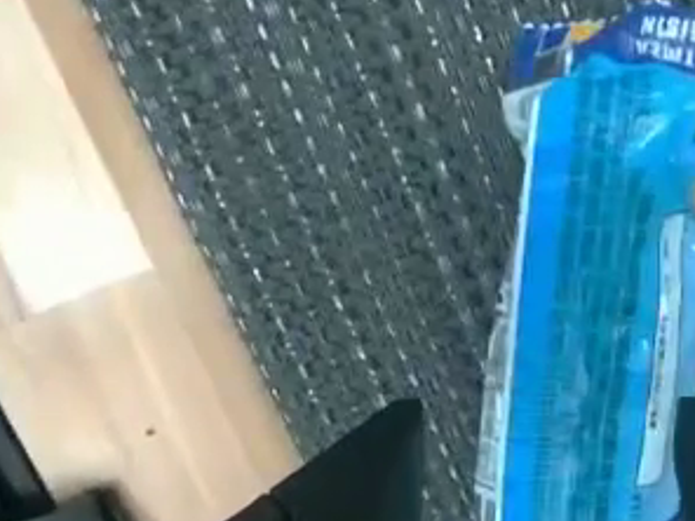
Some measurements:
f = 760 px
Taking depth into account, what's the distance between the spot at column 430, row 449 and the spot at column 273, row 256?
roughly 4.9 centimetres
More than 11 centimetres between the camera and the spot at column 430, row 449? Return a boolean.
true
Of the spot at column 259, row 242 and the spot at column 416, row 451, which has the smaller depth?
the spot at column 416, row 451
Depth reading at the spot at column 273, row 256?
roughly 15.2 centimetres
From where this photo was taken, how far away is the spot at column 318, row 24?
roughly 13.7 centimetres
